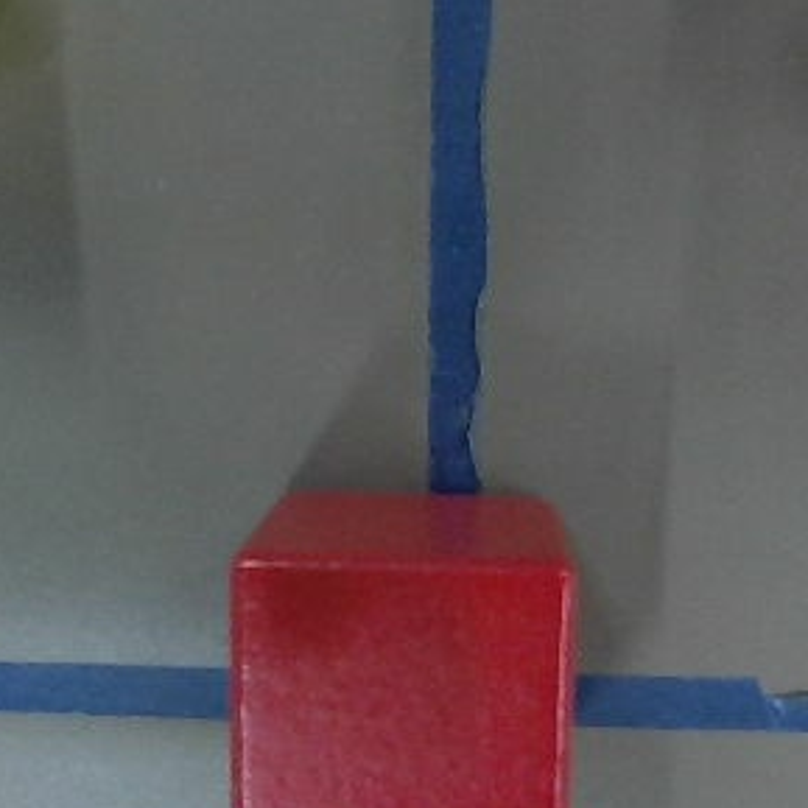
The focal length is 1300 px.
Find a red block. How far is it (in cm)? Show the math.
Position in the image: (401, 622)
Endpoints: (232, 682), (570, 692)
Size in pixels = √((570 − 232)² + (692 − 682)²) = 338 px
Physical size ≈ 4.9 cm
Depth = focal length × physical size / size in pixels = 1300 × 4.9 / 338 = 18.8 cm
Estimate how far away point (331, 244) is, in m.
0.23
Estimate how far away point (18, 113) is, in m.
0.23
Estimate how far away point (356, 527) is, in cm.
20.5
